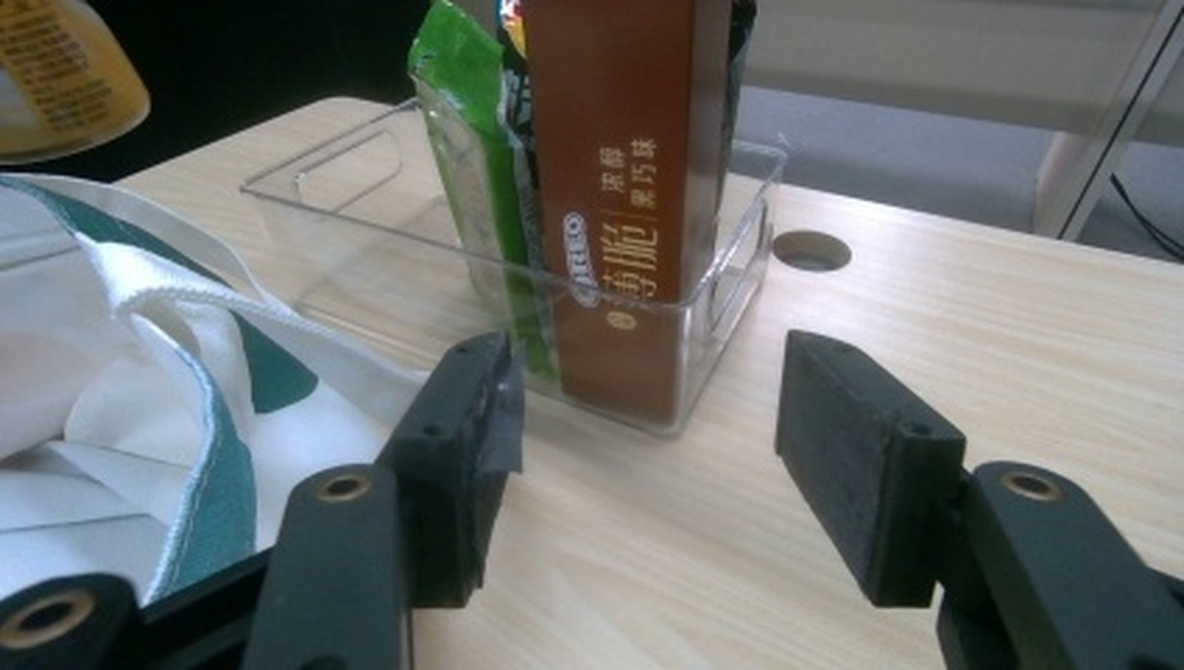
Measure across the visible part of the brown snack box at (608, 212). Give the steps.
Physical size: about 6.4 cm
Edge pixels: (543, 212), (713, 212)
Size in the image = 713 - 543 = 170 px
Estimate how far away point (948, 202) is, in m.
1.704
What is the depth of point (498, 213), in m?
0.243
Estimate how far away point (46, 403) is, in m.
0.269
